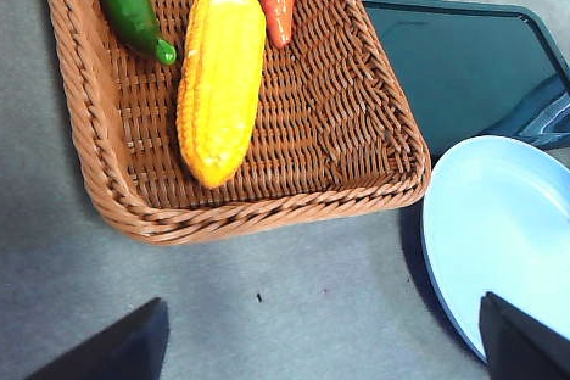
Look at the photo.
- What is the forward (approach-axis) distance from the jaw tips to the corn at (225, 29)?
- 8.9 in.
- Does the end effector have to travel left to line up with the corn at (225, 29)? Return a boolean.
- True
